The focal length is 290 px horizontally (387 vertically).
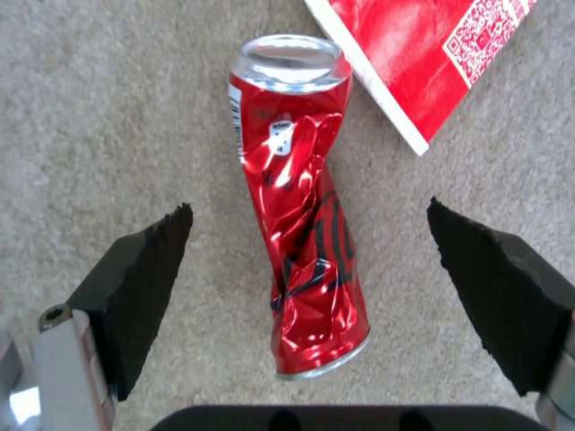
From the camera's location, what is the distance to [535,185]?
0.178 meters

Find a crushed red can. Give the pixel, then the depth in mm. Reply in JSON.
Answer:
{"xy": [299, 239], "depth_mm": 140}

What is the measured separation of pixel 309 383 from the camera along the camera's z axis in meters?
0.195

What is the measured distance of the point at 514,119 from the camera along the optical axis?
17.1 centimetres

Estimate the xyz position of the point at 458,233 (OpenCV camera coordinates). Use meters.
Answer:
(0.062, 0.005, 0.105)

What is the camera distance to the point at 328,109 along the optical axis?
0.128 meters

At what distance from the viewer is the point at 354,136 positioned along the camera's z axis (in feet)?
0.563

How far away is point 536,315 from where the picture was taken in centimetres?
7.4

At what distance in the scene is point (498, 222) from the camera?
0.181 meters

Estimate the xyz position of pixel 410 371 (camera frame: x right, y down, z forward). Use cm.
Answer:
(8.2, 7.8, 19.5)

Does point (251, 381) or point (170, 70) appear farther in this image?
point (251, 381)

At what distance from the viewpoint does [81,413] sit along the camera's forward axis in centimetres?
5.6

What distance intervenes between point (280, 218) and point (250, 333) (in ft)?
0.258

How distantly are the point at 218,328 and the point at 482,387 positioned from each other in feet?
0.592

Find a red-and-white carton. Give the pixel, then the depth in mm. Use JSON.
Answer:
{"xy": [431, 54], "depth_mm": 146}

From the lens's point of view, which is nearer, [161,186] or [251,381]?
[161,186]

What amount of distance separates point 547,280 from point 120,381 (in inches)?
4.43

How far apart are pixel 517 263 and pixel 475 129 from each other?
0.369ft
